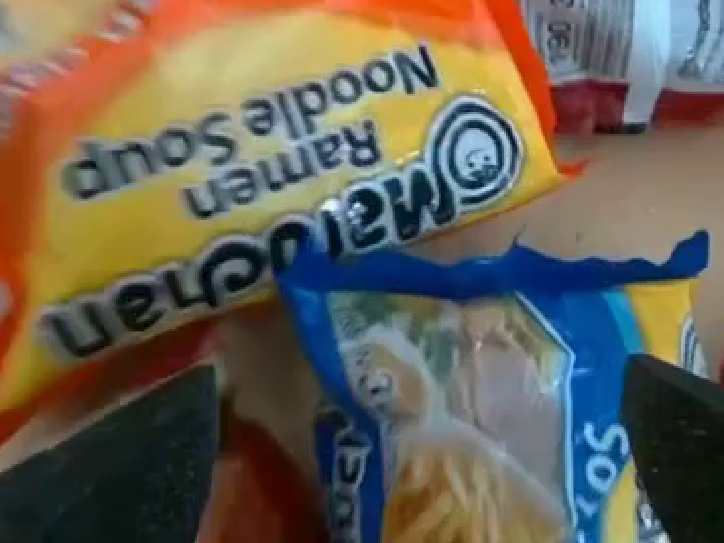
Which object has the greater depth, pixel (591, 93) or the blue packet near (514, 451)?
pixel (591, 93)
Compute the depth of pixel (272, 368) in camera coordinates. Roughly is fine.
6 inches
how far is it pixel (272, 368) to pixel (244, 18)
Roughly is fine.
3 inches
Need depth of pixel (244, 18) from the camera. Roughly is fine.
4 inches
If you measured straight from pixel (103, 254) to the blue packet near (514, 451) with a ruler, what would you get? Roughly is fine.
3 inches
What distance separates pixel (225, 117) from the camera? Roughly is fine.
4 inches
